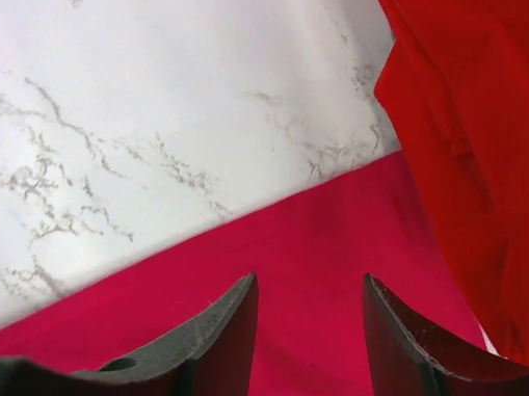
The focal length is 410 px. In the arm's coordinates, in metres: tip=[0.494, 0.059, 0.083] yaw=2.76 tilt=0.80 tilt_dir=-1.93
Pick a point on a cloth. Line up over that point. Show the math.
Cloth: at (310, 245)
Where the gripper would land: (312, 262)
Offset right in the picture ≈ -0.001 m
Offset up in the picture ≈ 0.009 m
Picture right, in the arm's axes = (cos(yaw), sin(yaw)) = (cos(2.76), sin(2.76)) = (-0.928, 0.372)
Picture up, in the arm's axes = (-sin(yaw), cos(yaw)) = (-0.372, -0.928)
Move = offset right × picture right + offset up × picture up = -0.001 × (-0.928, 0.372) + 0.009 × (-0.372, -0.928) = (-0.002, -0.009) m
Goal = tip + move = (0.494, 0.059) + (-0.002, -0.009) = (0.492, 0.050) m
Length of the move = √((-0.002)² + (-0.009)²) = 0.009 m
Lined up before moving (within 0.02 m)? 0.009 < 0.02, so yes
